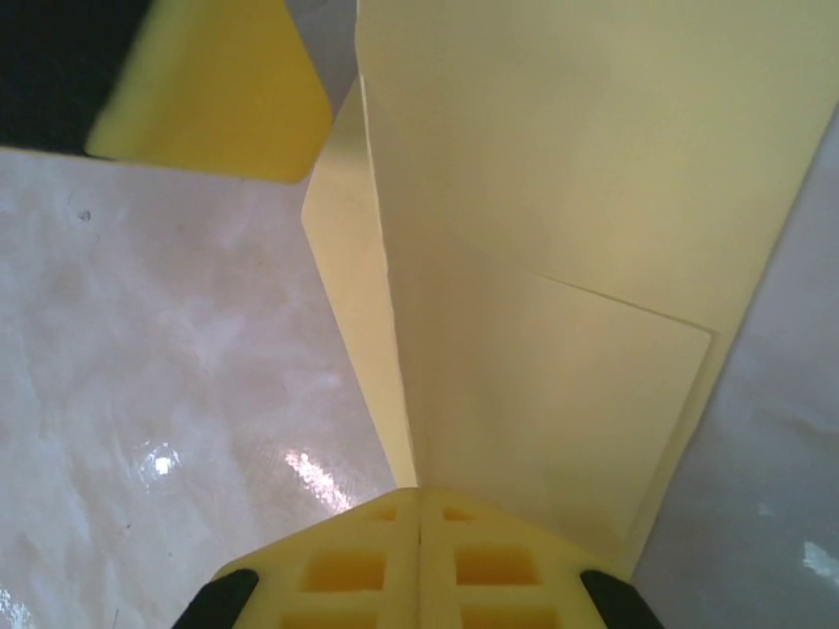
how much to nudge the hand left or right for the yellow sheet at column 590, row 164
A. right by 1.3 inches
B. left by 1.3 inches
A
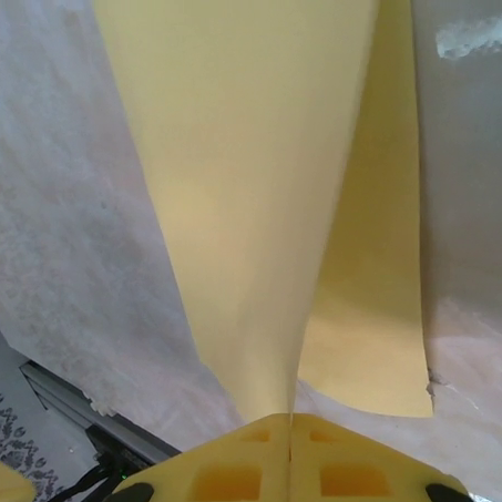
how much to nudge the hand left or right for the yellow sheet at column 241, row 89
left by 0.5 inches
